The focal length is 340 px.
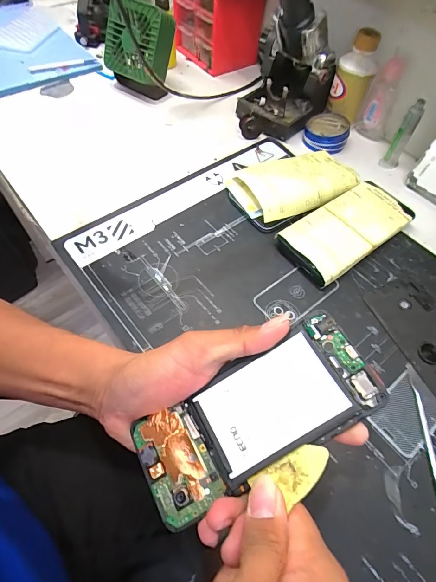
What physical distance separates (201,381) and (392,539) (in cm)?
18.3

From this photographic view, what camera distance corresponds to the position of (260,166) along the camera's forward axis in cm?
43.1

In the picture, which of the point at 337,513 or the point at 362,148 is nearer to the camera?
the point at 337,513

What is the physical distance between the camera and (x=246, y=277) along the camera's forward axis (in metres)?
0.359

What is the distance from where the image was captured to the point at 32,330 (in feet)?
0.863

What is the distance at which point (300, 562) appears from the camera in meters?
0.167

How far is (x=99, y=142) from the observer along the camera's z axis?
1.865ft

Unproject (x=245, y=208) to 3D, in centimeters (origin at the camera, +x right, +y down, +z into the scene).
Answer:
(3.2, -9.8, 40.3)

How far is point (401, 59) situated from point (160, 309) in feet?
1.467

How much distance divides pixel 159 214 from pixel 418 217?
338mm

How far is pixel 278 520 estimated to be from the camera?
18.4 centimetres

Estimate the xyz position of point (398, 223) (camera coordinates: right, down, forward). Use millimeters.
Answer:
(205, -76, 386)

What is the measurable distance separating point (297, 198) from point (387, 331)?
17.6cm

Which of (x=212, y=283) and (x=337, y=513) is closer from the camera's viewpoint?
(x=337, y=513)

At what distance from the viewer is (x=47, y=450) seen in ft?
1.269

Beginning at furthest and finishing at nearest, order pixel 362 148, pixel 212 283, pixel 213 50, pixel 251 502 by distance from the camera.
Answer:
pixel 213 50 → pixel 362 148 → pixel 212 283 → pixel 251 502

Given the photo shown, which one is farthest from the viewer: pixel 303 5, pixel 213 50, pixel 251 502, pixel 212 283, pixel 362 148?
pixel 213 50

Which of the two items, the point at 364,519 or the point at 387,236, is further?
the point at 387,236

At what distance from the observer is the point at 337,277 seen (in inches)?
14.09

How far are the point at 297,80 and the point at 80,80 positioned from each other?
1.110 ft

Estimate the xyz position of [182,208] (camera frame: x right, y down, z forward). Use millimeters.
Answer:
(-44, -100, 415)

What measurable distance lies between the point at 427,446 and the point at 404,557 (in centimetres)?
8.2

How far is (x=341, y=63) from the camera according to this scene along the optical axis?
44.9cm
